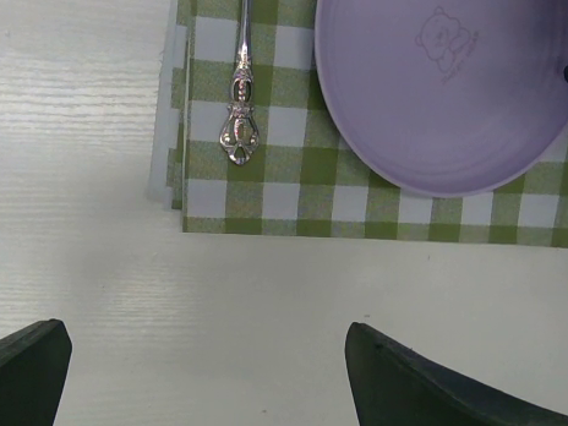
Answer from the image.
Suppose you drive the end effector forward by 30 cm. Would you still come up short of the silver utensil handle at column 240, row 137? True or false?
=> false
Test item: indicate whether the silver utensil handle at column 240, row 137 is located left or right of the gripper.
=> right
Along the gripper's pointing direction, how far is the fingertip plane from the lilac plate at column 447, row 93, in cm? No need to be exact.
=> 22 cm
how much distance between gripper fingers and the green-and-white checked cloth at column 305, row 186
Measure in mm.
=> 198 mm
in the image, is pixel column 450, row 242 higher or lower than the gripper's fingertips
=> higher
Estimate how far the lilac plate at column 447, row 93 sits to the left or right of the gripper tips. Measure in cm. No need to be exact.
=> right by 16 cm
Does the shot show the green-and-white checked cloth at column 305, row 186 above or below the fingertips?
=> above
